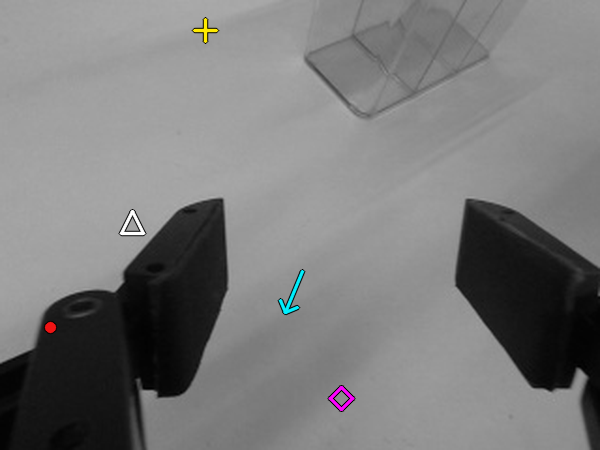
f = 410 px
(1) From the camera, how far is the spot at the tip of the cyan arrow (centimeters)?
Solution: Somewhere near 17.4 cm.
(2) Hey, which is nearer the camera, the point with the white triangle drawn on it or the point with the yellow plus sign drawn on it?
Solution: The point with the white triangle drawn on it is closer.
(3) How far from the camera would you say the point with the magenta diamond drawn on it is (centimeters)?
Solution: 16.1 cm, roughly.
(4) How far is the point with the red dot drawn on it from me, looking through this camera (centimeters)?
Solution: It's 6.7 cm away.
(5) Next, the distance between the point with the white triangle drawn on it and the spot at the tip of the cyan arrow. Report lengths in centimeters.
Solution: Roughly 7.8 cm.
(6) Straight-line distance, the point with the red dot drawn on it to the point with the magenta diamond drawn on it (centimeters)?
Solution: 12.2 cm
